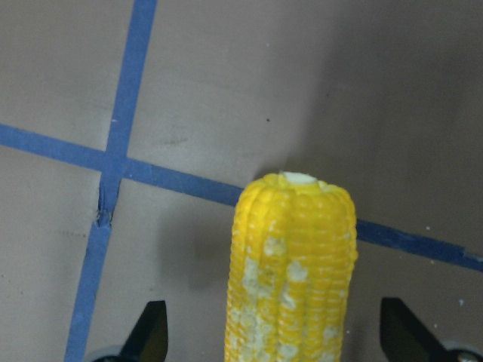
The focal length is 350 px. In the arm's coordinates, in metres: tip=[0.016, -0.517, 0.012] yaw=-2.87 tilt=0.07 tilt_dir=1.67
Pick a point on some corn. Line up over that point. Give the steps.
Corn: pixel (294, 254)
Going straight down, the gripper lands at: (270, 307)
Gap right in the picture ≈ 0.007 m
Gap up in the picture ≈ 0.035 m
Picture right, in the arm's axes = (cos(yaw), sin(yaw)) = (cos(-2.87), sin(-2.87)) = (-0.963, -0.268)
Picture up, in the arm's axes = (-sin(yaw), cos(yaw)) = (0.268, -0.963)
Move = gap right × picture right + gap up × picture up = 0.007 × (-0.963, -0.268) + 0.035 × (0.268, -0.963) = (0.003, -0.036) m
Target = tip + move = (0.016, -0.517) + (0.003, -0.036) = (0.019, -0.553) m
Length of the move = √(0.003² + (-0.036)²) = 0.036 m
Lined up before moving (within 0.02 m)? 0.036 ≥ 0.02, so no
